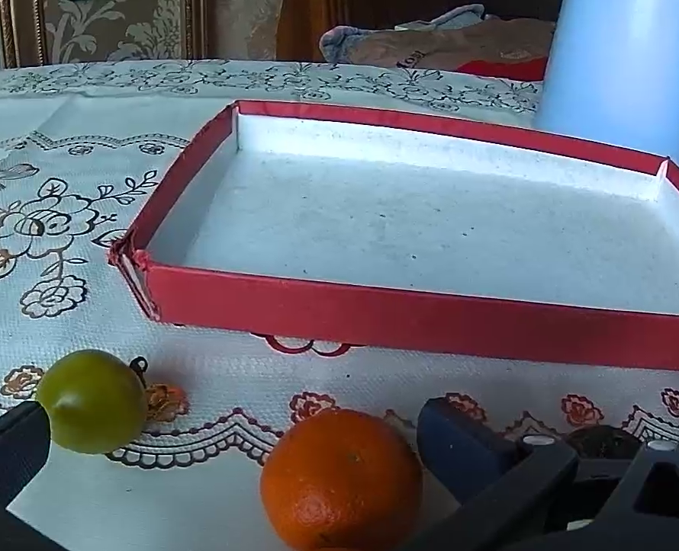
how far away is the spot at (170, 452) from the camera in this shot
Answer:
It's roughly 6.8 in from the lens.
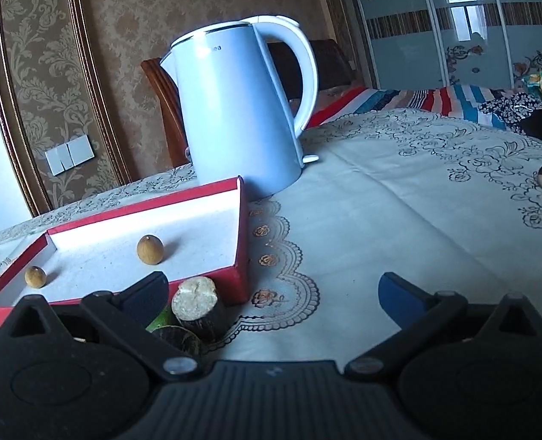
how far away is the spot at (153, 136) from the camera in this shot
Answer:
It's roughly 50.2 in from the lens.
